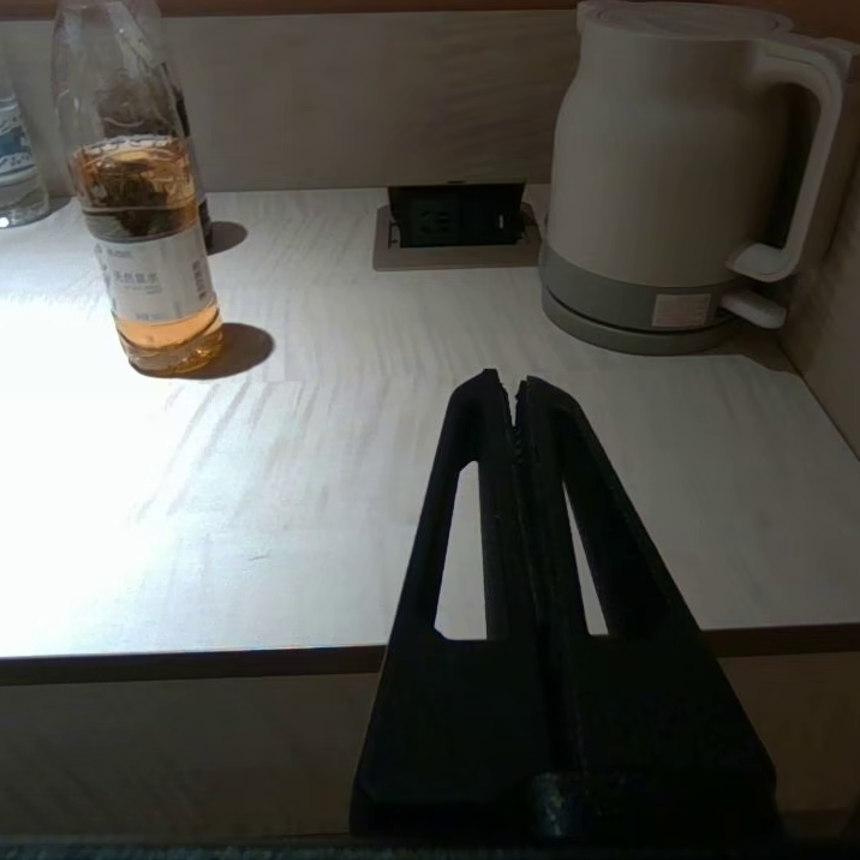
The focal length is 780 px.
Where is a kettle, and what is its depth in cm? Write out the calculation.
Position in the image: (660, 254)
Endpoints: (554, 158), (837, 205)
Size in pixels = √((837 − 554)² + (205 − 158)²) = 287 px
True size ≈ 16.7 cm
Distance = focal length × true size / size in pixels = 780 × 16.7 / 287 = 45.4 cm
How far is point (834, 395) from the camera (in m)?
0.438
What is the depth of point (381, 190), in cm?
73.0
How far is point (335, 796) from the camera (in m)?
0.380
